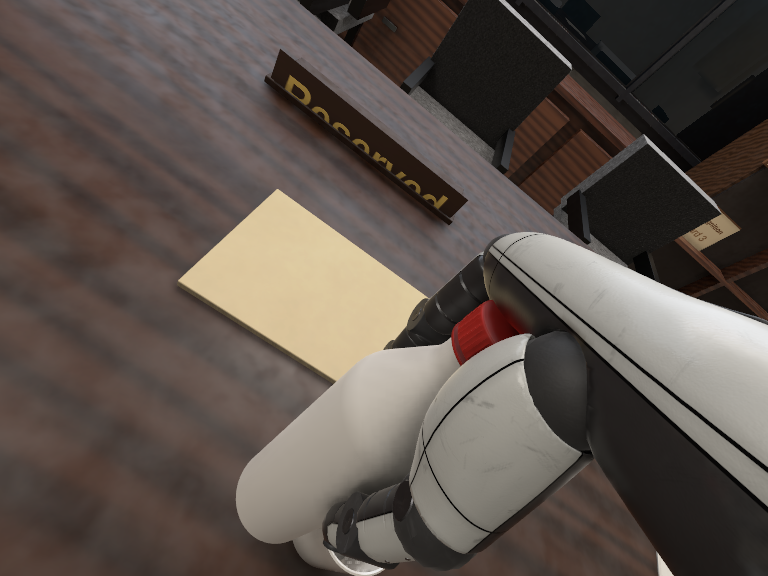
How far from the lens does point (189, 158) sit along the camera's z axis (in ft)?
1.854

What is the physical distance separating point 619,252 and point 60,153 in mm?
2428

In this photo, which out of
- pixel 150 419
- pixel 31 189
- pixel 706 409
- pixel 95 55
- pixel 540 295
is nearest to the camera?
pixel 706 409

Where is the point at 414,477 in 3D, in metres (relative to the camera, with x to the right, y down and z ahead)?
(0.010, 0.062, 0.120)

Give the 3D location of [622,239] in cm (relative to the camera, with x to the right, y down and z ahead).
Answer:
(134.5, -27.4, 206.4)

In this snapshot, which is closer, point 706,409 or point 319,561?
point 706,409

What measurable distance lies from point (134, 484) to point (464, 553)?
364 millimetres

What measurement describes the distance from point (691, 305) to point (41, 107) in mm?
700

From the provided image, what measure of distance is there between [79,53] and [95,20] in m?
0.100

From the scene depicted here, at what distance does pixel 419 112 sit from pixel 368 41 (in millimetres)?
1662

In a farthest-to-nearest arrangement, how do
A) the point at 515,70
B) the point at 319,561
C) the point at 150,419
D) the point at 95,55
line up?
the point at 515,70 → the point at 95,55 → the point at 150,419 → the point at 319,561

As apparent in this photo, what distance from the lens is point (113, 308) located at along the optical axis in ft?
1.342

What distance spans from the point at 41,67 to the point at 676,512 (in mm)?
777

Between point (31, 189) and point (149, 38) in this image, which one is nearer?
point (31, 189)

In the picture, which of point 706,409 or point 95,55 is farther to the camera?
point 95,55

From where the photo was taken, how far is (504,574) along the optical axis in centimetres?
49.1

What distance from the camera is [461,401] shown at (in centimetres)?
10.5

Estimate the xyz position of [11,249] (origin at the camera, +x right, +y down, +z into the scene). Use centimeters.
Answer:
(-39.4, -4.1, 38.7)

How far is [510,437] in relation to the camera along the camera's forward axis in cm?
9.5

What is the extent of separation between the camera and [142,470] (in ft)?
1.158

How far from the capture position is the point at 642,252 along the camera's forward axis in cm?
207.7

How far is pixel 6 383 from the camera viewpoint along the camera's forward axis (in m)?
0.334

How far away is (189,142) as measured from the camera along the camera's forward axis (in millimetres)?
581
